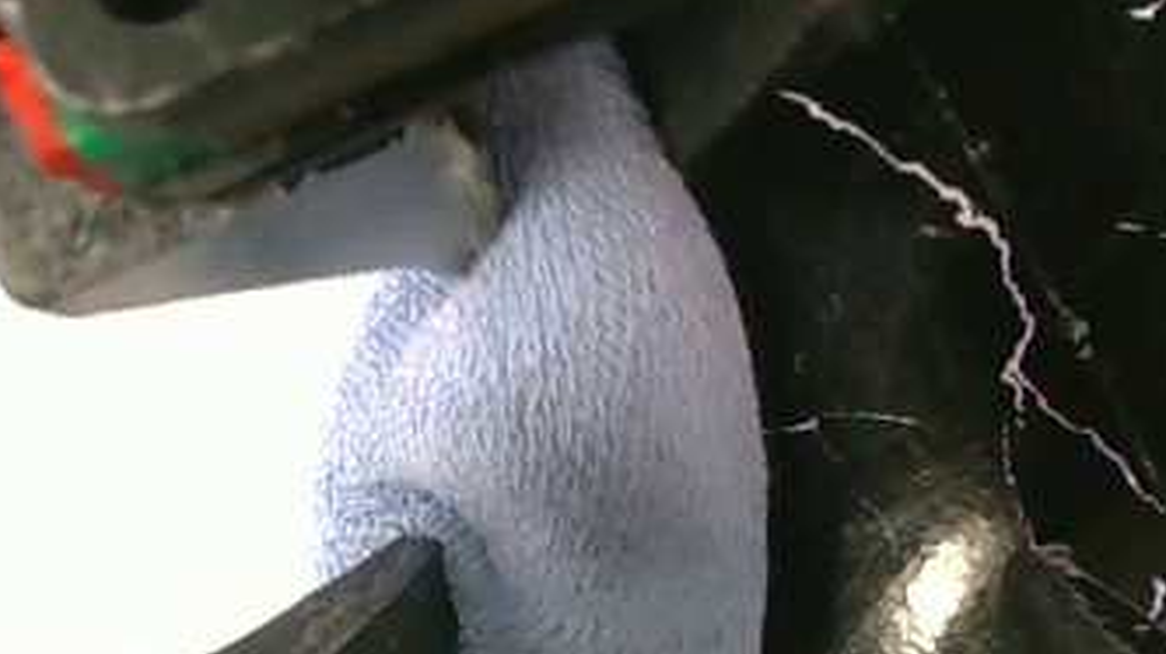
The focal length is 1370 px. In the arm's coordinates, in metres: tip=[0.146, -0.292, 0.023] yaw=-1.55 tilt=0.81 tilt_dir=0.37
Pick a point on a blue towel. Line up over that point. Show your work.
Blue towel: at (554, 372)
Spot straight below the gripper: (726, 595)
Gap right in the picture ≈ -0.005 m
Gap up in the picture ≈ 0.026 m
Picture right, in the arm's axes = (cos(yaw), sin(yaw)) = (cos(-1.55), sin(-1.55)) = (0.021, -1.000)
Picture up, in the arm's axes = (-sin(yaw), cos(yaw)) = (1.000, 0.021)
Move = gap right × picture right + gap up × picture up = -0.005 × (0.021, -1.000) + 0.026 × (1.000, 0.021) = (0.026, 0.006) m
Target = tip + move = (0.146, -0.292) + (0.026, 0.006) = (0.172, -0.286) m
Length of the move = √(0.026² + 0.006²) = 0.027 m
Lined up before moving (within 0.02 m)? 0.027 ≥ 0.02, so no
